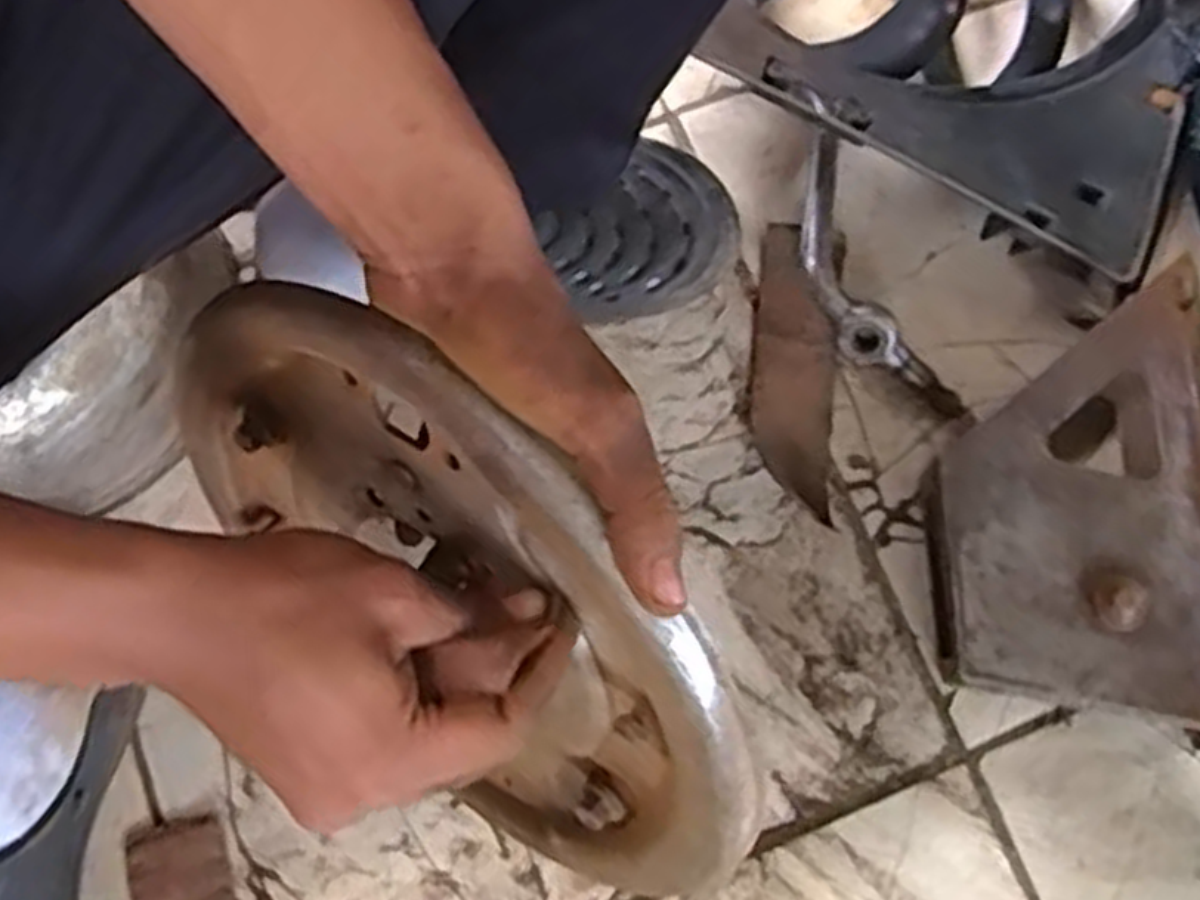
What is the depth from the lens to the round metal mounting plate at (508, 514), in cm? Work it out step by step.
Opposite edges: (217, 293), (729, 879)
Physical span across the view: about 30.9 cm
Span in the image = sqrt((729 - 217)^2 + (879 - 293)^2) = 778 px
Focal length: about 1130 px
Distance from the camera = focal length * physical span / span in the image = 1130 * 30.9 / 778 = 44.9 cm
